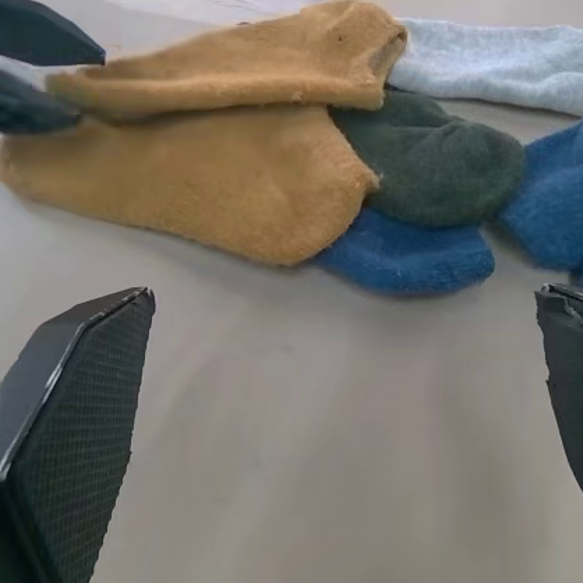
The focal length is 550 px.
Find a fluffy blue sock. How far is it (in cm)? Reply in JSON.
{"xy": [388, 255], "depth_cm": 20.0}
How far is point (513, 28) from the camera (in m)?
0.315
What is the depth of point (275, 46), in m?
0.271
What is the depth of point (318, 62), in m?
0.260
